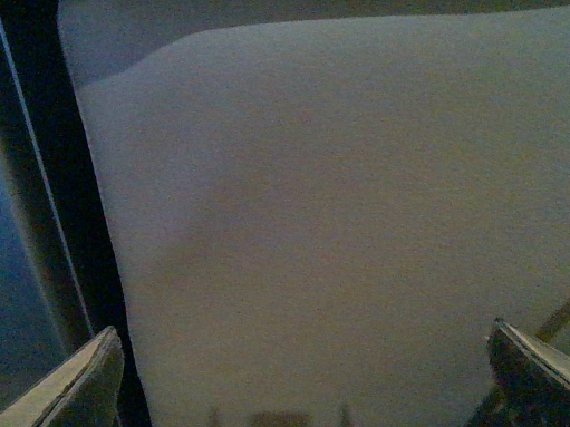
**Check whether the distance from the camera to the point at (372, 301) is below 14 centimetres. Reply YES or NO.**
NO.

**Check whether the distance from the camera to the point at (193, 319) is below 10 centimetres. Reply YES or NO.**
NO.

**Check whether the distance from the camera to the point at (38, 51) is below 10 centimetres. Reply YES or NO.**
NO.

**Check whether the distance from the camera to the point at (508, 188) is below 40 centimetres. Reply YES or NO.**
YES.

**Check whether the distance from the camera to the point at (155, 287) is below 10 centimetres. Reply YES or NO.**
NO.

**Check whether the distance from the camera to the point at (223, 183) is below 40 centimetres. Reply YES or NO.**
YES.

